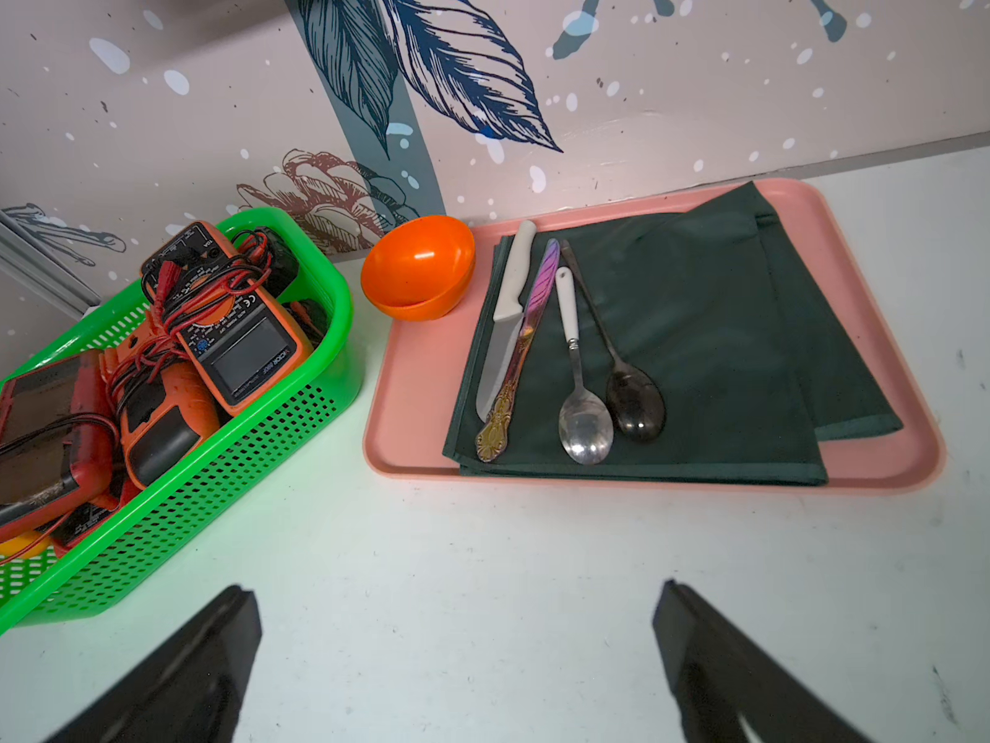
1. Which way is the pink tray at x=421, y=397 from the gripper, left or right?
left
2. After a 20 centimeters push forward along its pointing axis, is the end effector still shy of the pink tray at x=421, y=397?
yes
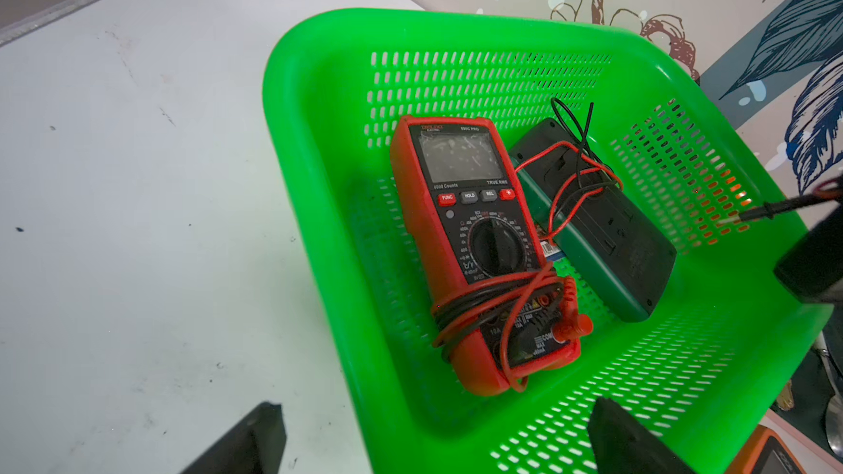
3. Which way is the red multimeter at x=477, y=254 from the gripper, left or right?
right
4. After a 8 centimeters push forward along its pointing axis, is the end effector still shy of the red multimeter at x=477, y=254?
yes
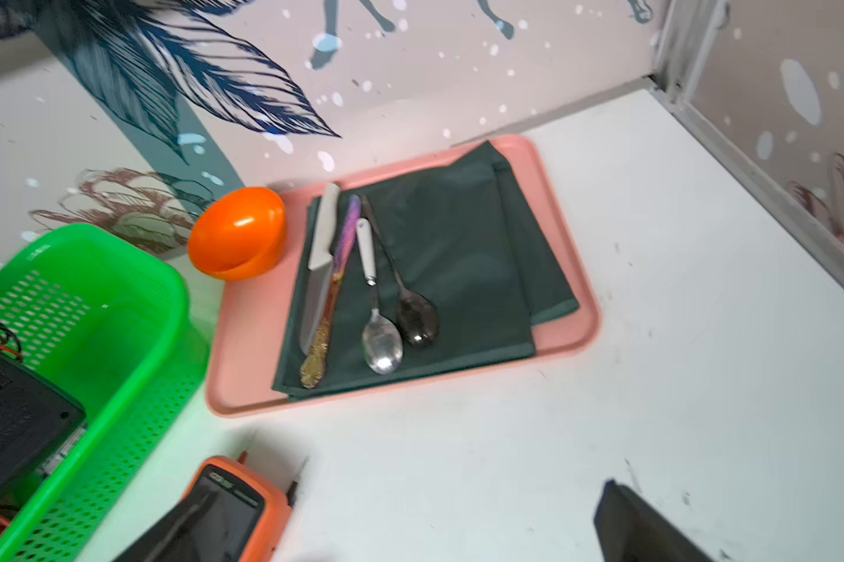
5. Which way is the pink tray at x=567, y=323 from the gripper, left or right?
right
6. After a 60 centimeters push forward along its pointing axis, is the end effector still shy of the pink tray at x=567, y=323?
no
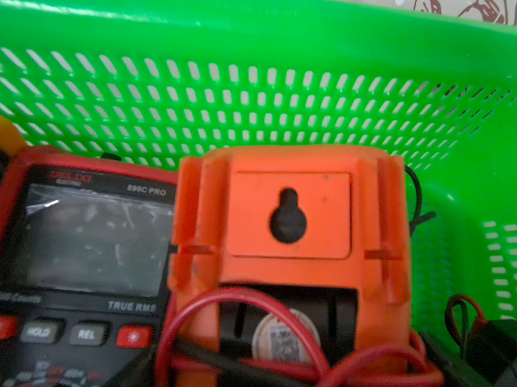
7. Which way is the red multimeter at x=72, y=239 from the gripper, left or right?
left
